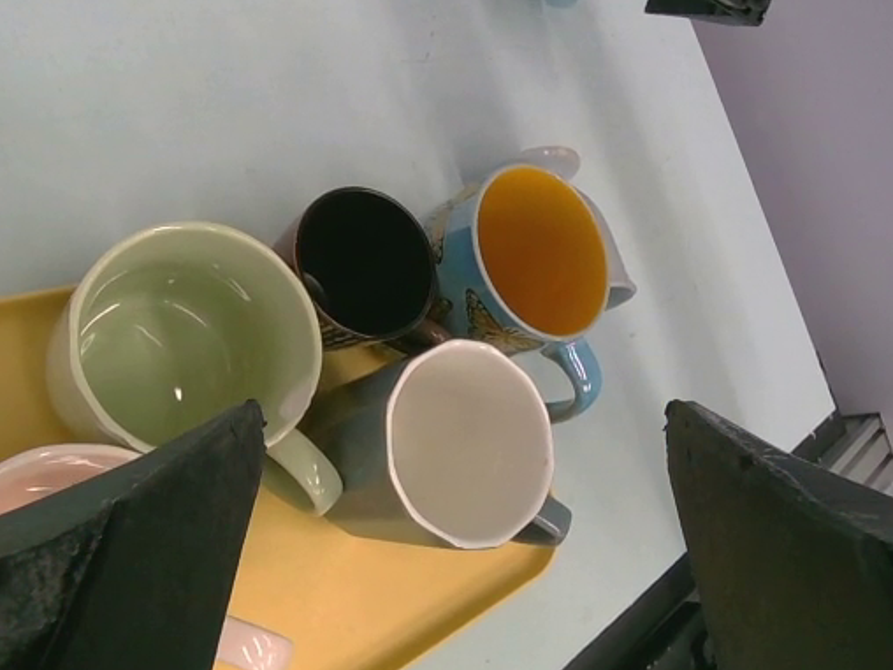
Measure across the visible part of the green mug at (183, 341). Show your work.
Actual span ≈ 8.7 cm
Endpoints: (67, 305), (317, 384)
Apparent span = sqrt((317 - 67)^2 + (384 - 305)^2) = 262 px
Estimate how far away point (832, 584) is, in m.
0.08
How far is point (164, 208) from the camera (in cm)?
33.0
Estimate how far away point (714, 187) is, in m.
0.65
